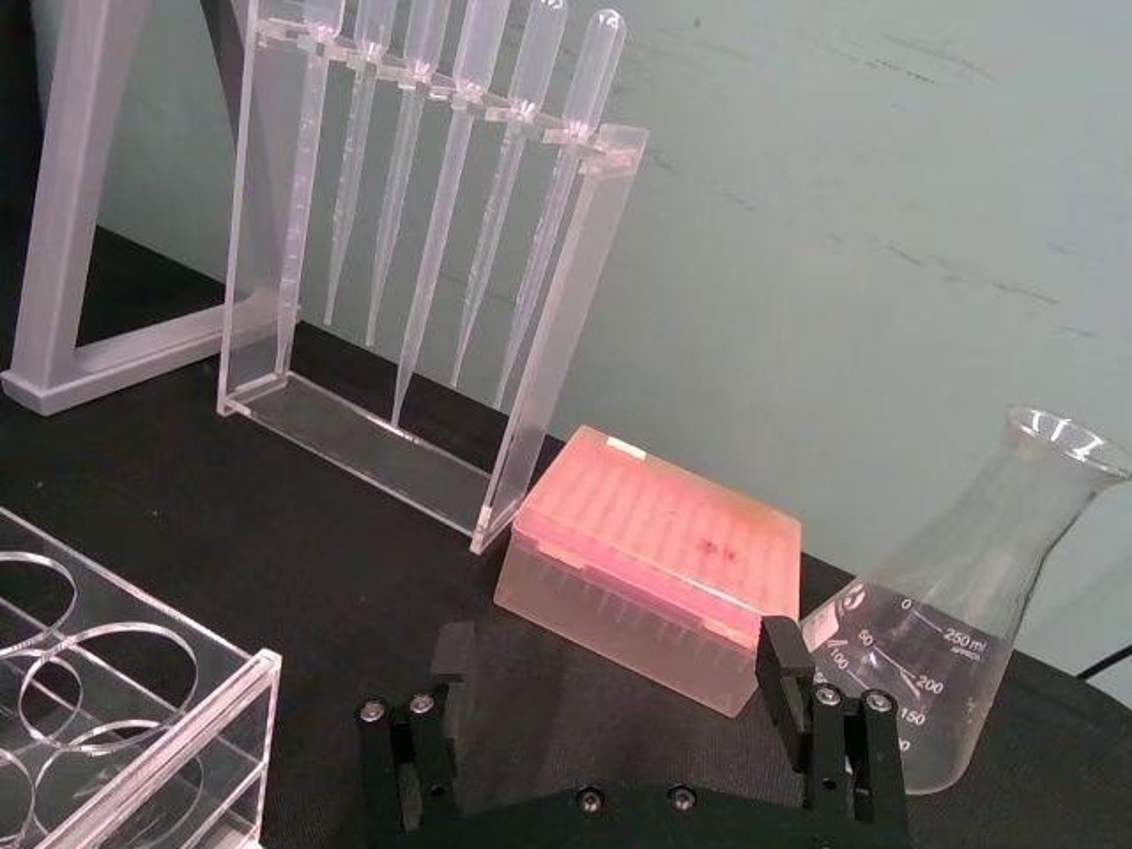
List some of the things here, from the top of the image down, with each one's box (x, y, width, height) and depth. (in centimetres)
plastic transfer pipette: [391, 0, 118, 426], 25.0 cm
plastic transfer pipette: [451, 0, 117, 386], 25.5 cm
plastic transfer pipette: [366, 0, 85, 347], 26.1 cm
plastic transfer pipette: [324, 0, 72, 324], 30.5 cm
clear acrylic pipette stand: [218, 0, 429, 552], 31.0 cm
clear acrylic tube rack: [218, 0, 429, 552], 79.8 cm
white plastic frame: [0, 0, 244, 416], 30.4 cm
plastic transfer pipette: [495, 9, 131, 398], 23.5 cm
glass Erlenmeyer flask: [803, 407, 329, 387], 26.1 cm
pink pipette tip box: [495, 426, 306, 290], 27.0 cm

